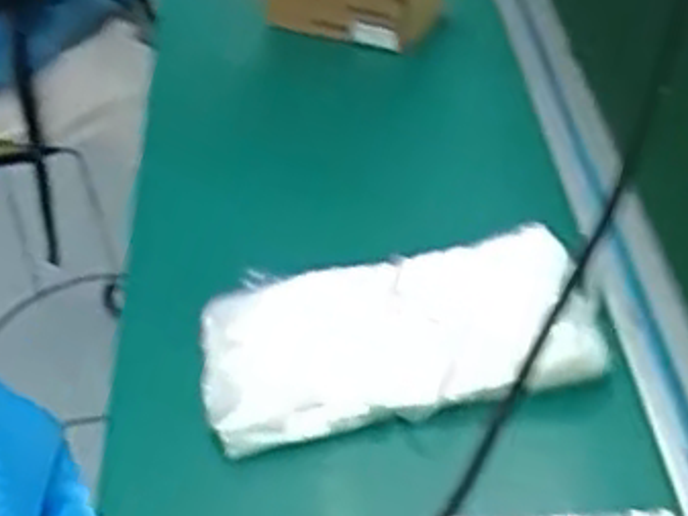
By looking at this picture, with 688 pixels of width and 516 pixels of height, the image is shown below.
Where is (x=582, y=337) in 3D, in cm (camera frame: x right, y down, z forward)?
(13.4, 4.5, 70.7)

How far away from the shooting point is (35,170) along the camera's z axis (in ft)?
5.481

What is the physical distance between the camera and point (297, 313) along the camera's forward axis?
734mm

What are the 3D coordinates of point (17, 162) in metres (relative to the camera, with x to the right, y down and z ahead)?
(-0.427, -0.125, 1.678)

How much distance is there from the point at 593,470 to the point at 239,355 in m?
0.207

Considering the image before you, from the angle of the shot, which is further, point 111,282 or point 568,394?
point 111,282

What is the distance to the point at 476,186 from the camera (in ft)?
3.741

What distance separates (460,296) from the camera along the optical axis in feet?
2.393

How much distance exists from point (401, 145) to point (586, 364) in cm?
51.4

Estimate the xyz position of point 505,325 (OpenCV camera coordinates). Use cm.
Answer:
(9.0, 3.8, 70.4)

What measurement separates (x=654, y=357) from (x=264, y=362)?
0.740 ft

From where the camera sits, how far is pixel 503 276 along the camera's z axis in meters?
0.739

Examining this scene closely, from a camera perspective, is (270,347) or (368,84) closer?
(270,347)

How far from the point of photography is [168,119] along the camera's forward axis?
56.13 inches

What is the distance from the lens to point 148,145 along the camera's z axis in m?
1.452

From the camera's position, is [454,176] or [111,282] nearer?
[454,176]

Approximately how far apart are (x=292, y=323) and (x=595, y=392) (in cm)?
17.6

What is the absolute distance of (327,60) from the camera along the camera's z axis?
119.9cm

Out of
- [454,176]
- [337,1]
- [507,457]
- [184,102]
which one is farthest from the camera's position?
[184,102]

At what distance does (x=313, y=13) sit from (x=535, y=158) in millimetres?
223

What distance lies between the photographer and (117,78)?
1508 millimetres

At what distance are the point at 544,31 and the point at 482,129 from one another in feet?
0.399

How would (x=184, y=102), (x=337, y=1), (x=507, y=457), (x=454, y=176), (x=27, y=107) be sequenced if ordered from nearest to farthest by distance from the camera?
1. (x=507, y=457)
2. (x=337, y=1)
3. (x=454, y=176)
4. (x=184, y=102)
5. (x=27, y=107)
